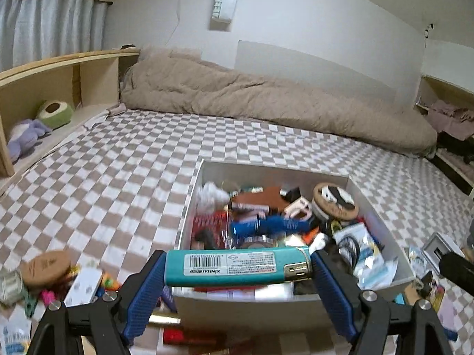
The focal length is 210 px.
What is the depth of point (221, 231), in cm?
28.0
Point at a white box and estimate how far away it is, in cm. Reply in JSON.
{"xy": [250, 309], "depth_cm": 18.2}
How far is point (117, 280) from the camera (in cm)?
25.8
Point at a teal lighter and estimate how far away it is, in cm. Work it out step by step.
Location: (236, 267)
Edge pixels: (237, 249), (238, 286)
Span in the image = sqrt((238 - 237)**2 + (286 - 249)**2) = 37 px
Physical span ~ 2.0 cm
Depth = focal length * physical span / span in the image = 210 * 2.0 / 37 = 11.4 cm
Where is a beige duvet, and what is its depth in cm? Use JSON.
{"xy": [274, 98], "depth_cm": 94.2}
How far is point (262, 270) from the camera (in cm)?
10.5
